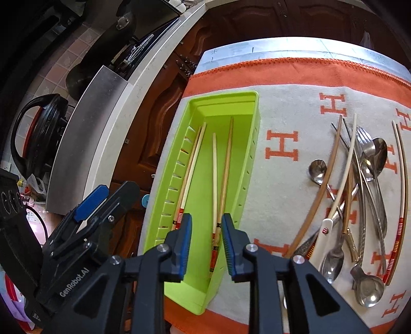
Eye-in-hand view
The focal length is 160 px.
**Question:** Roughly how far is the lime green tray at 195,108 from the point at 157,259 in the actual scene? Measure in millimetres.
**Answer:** 241

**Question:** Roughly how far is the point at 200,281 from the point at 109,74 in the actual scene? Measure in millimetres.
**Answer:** 459

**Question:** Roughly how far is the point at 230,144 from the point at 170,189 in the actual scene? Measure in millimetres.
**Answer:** 113

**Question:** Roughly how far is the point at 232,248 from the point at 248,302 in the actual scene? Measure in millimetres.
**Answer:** 152

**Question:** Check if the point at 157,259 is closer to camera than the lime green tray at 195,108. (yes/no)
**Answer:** Yes.

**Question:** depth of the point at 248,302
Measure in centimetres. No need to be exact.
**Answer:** 15

